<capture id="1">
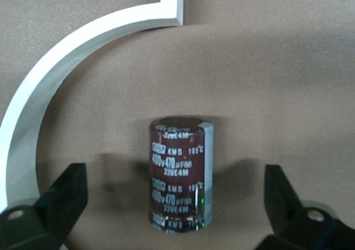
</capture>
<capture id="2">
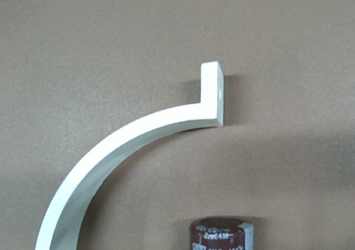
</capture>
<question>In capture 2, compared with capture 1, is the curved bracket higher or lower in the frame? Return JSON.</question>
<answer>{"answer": "lower"}</answer>
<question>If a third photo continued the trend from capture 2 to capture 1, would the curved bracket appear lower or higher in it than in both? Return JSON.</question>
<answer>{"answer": "higher"}</answer>
